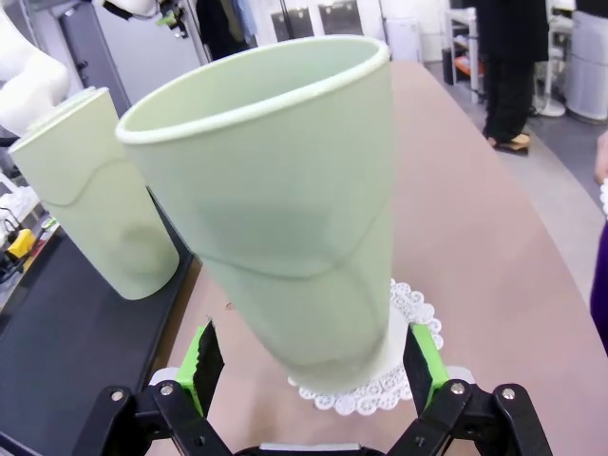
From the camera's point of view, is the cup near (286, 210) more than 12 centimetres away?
no

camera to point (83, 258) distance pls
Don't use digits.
thirty-three centimetres

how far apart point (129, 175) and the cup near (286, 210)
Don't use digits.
nineteen centimetres

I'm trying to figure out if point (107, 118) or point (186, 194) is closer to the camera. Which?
point (186, 194)

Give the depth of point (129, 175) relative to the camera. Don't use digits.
twenty-two centimetres

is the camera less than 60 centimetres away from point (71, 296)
yes

